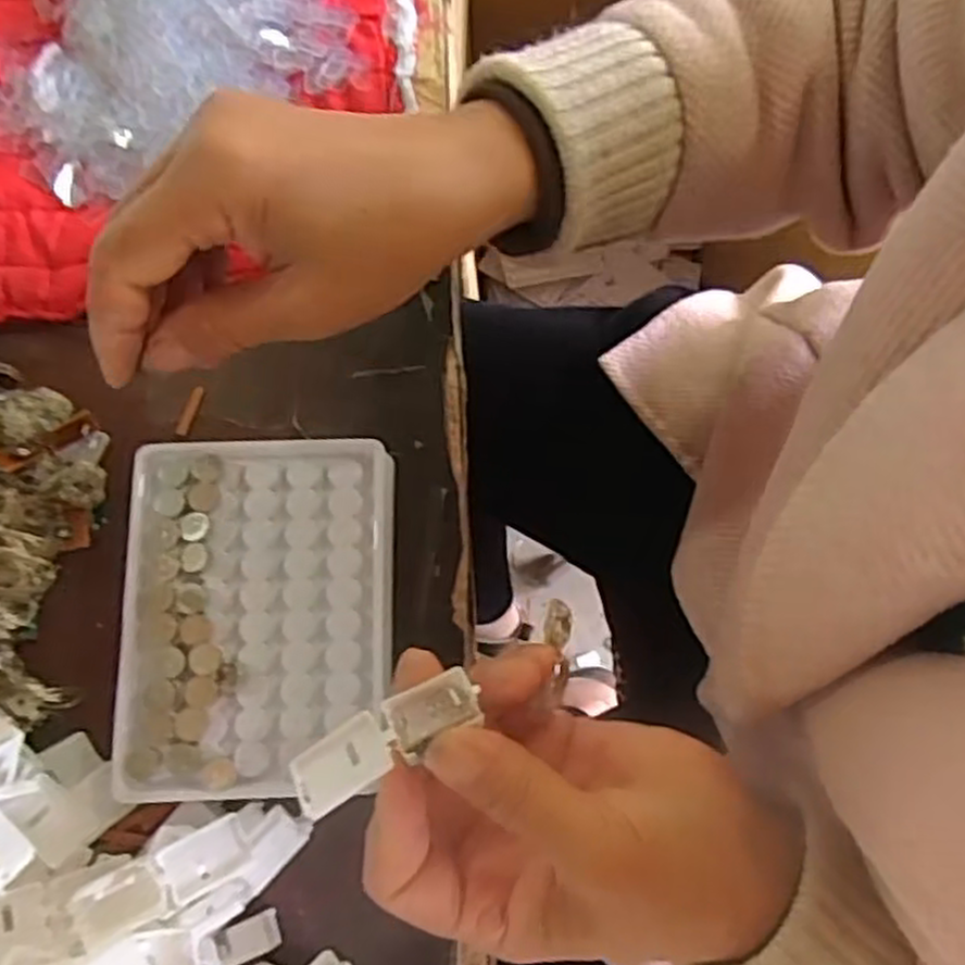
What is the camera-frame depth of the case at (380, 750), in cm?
23.8
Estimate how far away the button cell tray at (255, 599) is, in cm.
31.6
